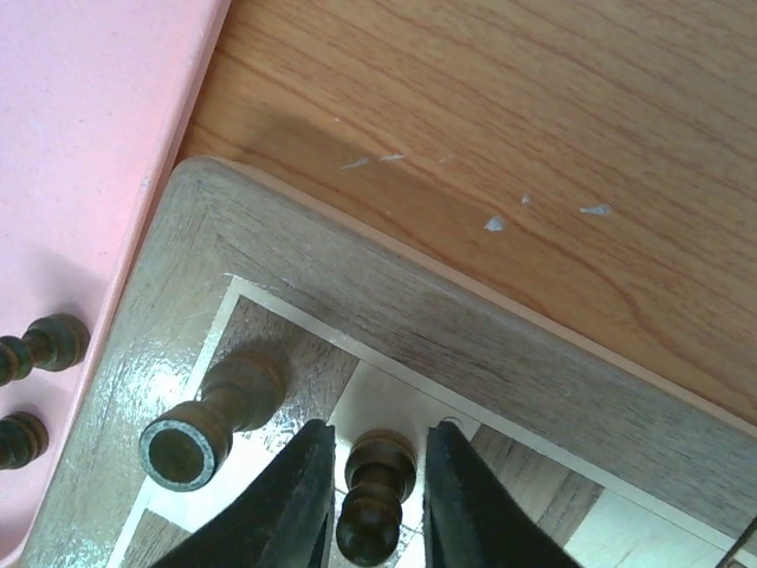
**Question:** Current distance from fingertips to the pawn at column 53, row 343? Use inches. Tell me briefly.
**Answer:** Roughly 4 inches.

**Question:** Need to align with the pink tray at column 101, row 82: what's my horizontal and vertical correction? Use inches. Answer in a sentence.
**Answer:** That's 3 inches left and 3 inches up.

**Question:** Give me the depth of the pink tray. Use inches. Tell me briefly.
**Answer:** 5 inches.

